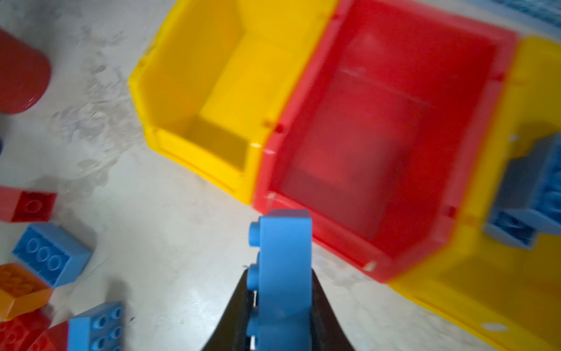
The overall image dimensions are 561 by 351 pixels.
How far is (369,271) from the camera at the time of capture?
0.155 meters

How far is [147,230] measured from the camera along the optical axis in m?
0.217

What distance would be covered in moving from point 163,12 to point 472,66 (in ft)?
1.157

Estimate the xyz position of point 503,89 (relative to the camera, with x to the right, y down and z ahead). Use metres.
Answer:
(0.142, -0.049, 0.123)

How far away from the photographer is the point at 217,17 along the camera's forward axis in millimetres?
197

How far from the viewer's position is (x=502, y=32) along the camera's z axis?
130 mm

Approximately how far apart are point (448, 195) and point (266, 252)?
11.2cm

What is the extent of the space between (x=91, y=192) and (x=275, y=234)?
26.4 centimetres

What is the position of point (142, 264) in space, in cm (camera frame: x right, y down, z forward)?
(-14.4, 9.0, 21.1)

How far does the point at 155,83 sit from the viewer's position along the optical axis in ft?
0.562

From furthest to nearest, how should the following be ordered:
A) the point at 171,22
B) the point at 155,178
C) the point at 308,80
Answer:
the point at 155,178
the point at 171,22
the point at 308,80

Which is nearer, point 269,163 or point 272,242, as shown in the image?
point 272,242

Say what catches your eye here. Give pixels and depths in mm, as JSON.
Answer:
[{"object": "desk", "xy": [169, 231], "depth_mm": 214}, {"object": "blue brick", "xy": [283, 267], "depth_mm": 80}, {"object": "red bin", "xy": [394, 121], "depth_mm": 208}]

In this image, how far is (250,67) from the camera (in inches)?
9.33

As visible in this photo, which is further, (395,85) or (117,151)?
(117,151)

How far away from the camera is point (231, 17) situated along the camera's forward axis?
0.212 metres

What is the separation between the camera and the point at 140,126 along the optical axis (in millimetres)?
241

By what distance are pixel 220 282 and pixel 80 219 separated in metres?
0.180
